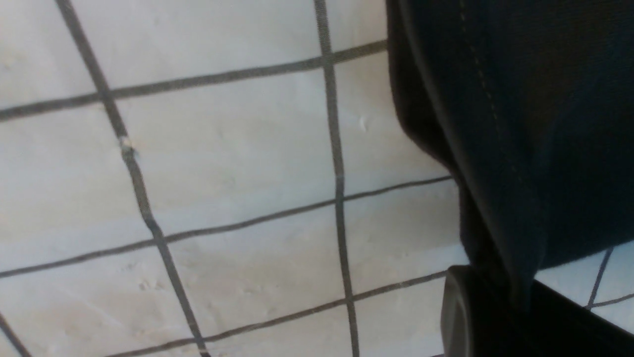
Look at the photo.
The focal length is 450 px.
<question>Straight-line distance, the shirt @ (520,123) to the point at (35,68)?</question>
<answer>10.7 cm</answer>
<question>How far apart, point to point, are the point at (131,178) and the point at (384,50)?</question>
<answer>6.5 cm</answer>
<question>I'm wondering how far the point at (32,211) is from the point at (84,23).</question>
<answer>4.7 cm</answer>
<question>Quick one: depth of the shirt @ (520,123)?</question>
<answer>11.0 cm</answer>
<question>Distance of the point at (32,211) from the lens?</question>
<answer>10.4 cm</answer>
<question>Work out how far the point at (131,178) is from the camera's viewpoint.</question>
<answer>10.5 cm</answer>
